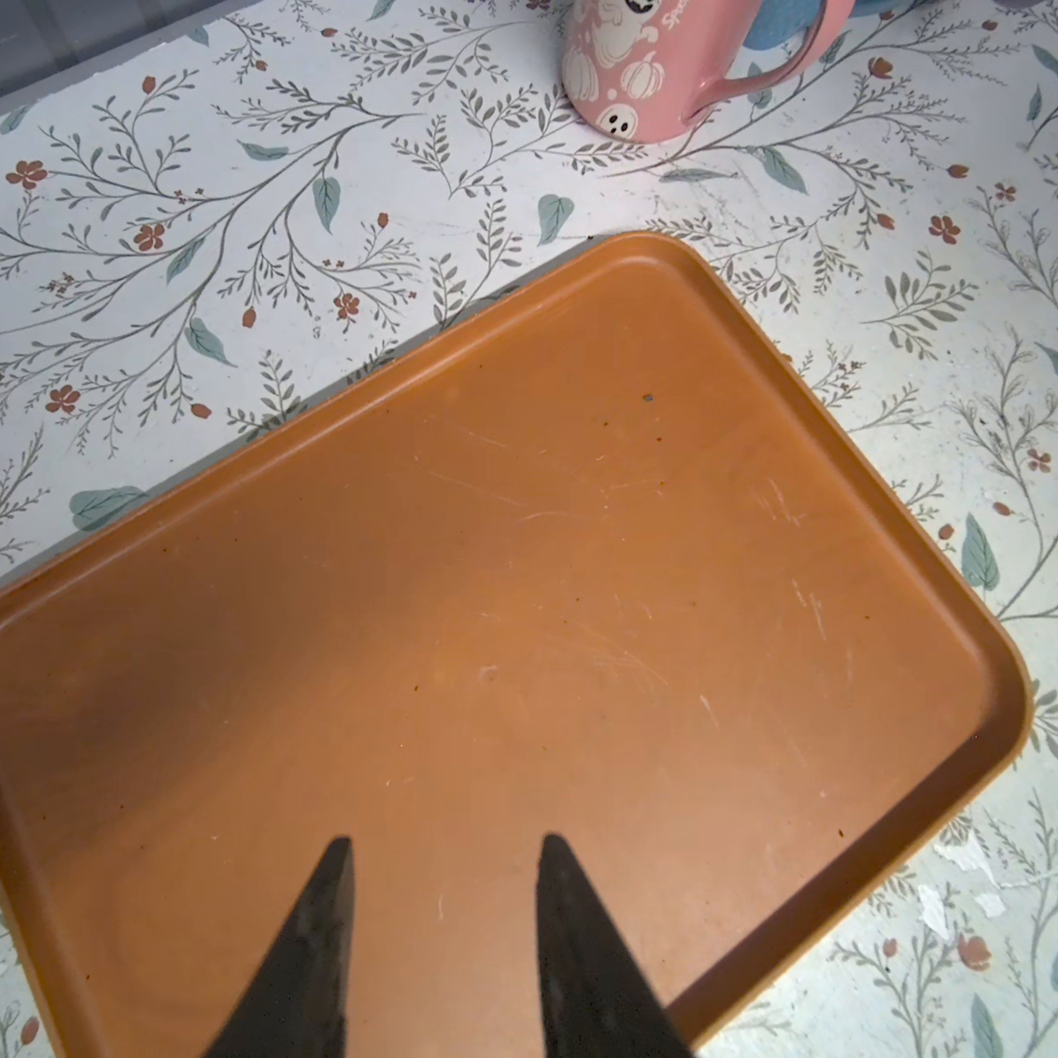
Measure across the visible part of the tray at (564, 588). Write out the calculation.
Physical span ≈ 38.2 cm
Edges: (37, 995), (897, 499)
Span in the image = √((897 − 37)² + (995 − 499)²) = 993 px
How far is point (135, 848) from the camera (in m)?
0.227
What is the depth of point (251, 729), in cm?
23.9
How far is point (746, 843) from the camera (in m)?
0.233
